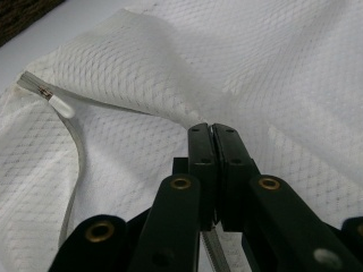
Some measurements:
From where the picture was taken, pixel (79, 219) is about 179 mm away.
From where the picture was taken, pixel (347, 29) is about 209 mm away.
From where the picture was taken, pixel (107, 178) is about 186 mm away.
